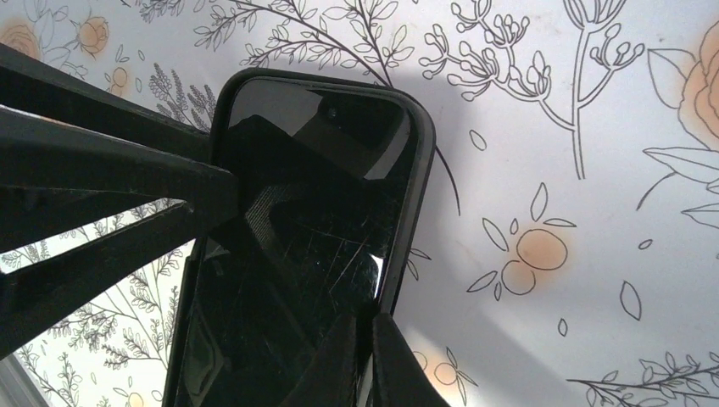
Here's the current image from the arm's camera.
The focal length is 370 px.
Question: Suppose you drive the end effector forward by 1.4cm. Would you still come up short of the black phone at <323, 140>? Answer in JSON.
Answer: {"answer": true}

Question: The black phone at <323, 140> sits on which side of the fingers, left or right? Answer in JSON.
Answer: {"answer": "left"}

